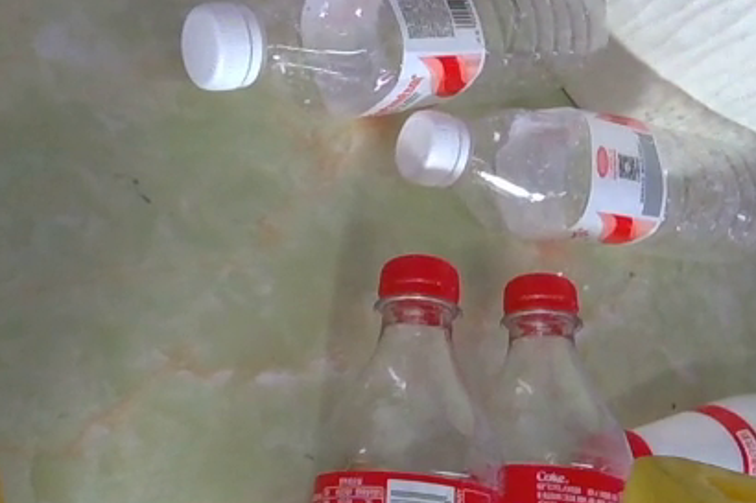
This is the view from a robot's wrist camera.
Q: Which side of the white-capped bottle @ <366, 35>, right or left, should a spoon go if it must sit between the white-capped bottle @ <366, 35> and the small bottle @ <563, 174> in the picture?
A: right
Q: If this photo were flipped top-to-bottom, which side of the white-capped bottle @ <366, 35> would the small bottle @ <563, 174> be on: left or right?
A: right
